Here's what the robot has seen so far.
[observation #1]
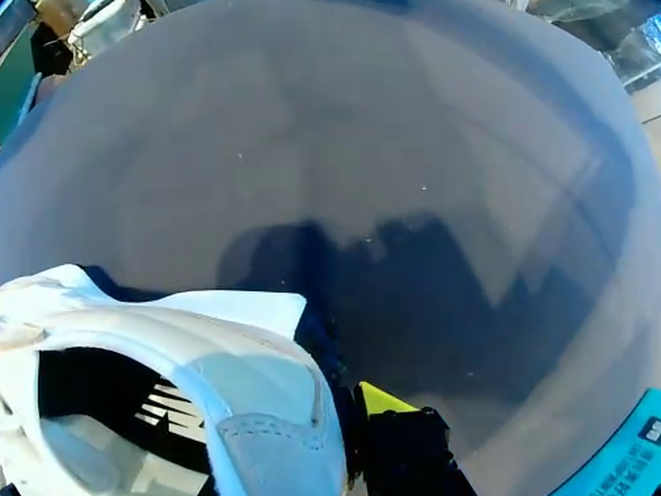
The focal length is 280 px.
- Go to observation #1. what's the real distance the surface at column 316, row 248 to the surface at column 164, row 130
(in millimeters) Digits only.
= 143
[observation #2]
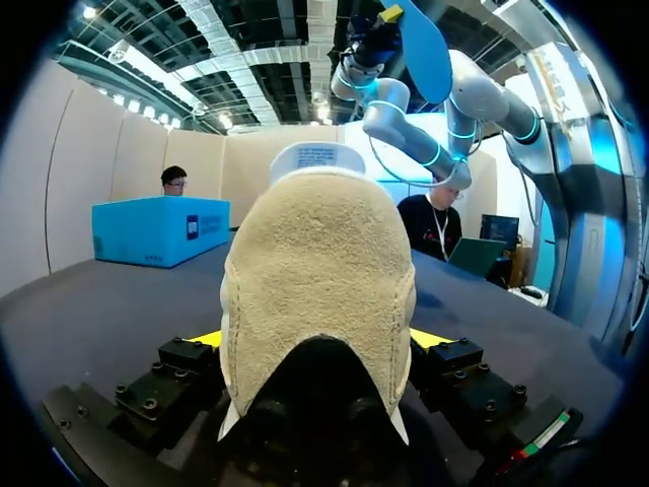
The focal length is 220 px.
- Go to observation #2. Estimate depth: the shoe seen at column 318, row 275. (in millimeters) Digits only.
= 57
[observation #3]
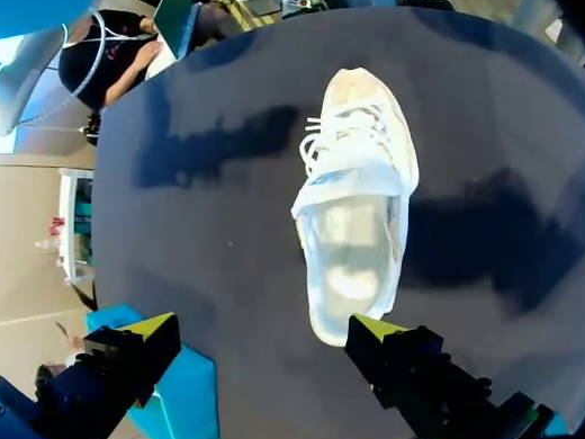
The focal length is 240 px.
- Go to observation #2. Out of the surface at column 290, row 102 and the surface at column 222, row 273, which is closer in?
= surface at column 222, row 273
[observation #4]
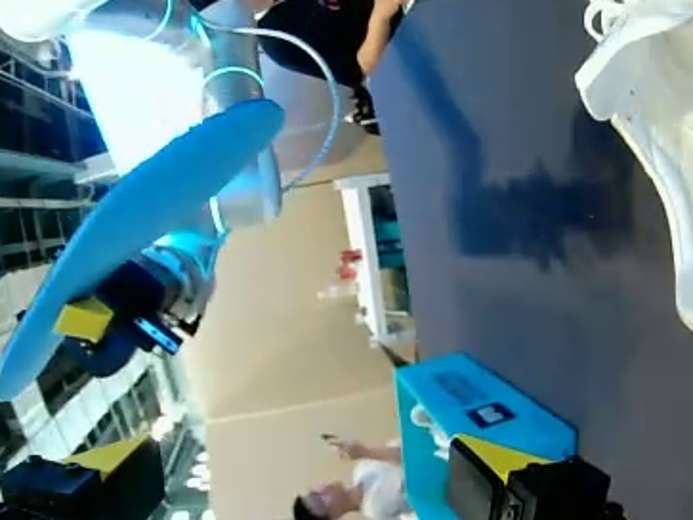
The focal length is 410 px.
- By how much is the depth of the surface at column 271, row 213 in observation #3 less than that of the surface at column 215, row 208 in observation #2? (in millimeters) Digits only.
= 225
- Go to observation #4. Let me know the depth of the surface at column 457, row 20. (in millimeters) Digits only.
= 490
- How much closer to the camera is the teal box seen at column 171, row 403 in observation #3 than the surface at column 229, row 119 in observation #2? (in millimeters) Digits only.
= 5581
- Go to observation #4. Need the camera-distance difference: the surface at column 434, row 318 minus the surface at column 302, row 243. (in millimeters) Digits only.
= -1541
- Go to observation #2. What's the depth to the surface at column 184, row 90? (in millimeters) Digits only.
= 3905
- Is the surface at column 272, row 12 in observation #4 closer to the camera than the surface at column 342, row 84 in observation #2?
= No.
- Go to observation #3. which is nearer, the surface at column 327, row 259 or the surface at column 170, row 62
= surface at column 327, row 259
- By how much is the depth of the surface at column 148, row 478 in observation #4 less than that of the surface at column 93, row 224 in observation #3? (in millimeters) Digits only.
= 546
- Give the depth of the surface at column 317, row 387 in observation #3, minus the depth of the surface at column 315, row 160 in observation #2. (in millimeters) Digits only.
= 145
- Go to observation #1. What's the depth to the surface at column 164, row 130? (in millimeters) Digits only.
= 163
